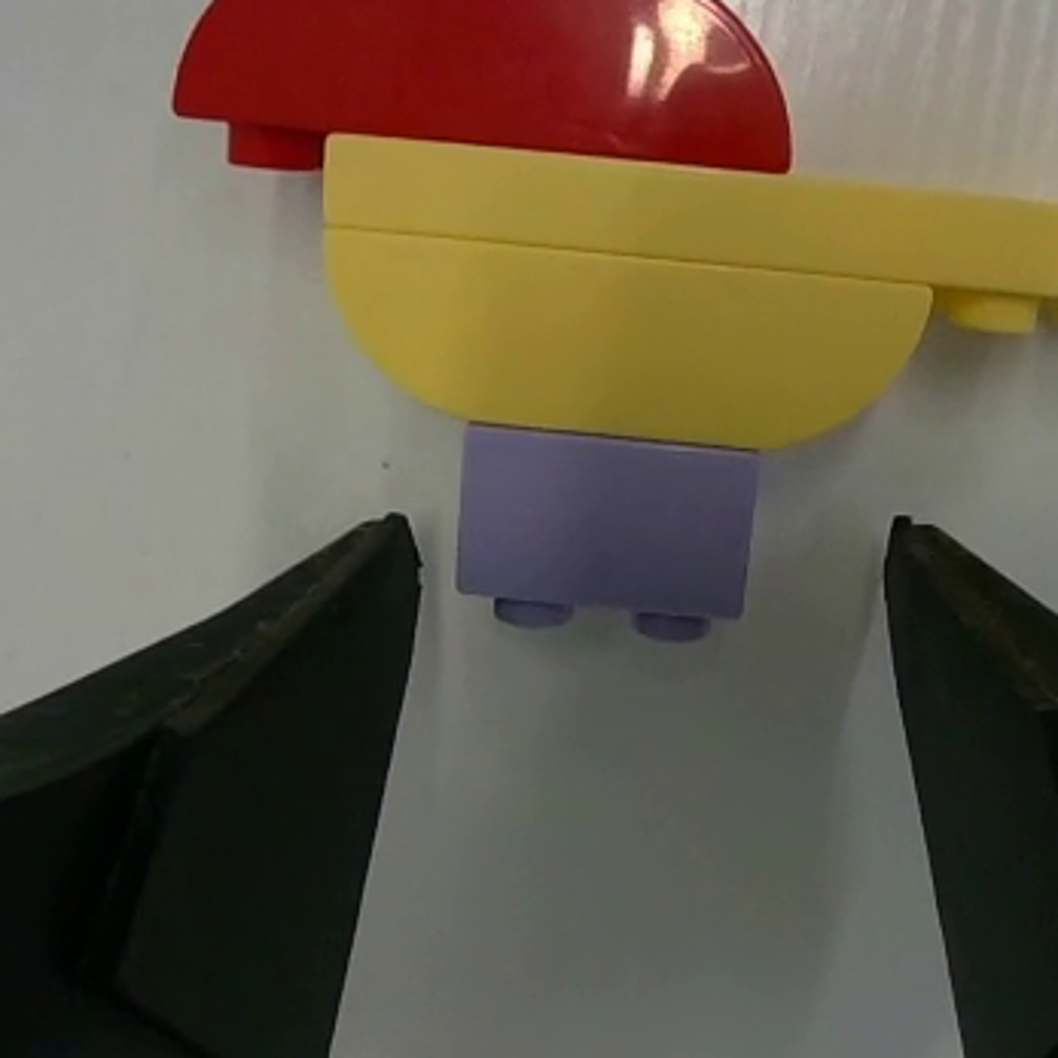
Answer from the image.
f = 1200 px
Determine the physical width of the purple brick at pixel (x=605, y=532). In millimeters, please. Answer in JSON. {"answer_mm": 18}
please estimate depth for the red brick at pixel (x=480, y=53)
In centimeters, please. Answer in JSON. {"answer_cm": 12.2}
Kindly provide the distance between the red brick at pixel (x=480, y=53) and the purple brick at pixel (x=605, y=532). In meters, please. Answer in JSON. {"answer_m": 0.051}
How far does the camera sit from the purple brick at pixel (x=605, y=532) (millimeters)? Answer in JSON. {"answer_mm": 128}
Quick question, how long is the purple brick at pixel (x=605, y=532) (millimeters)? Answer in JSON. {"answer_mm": 31}
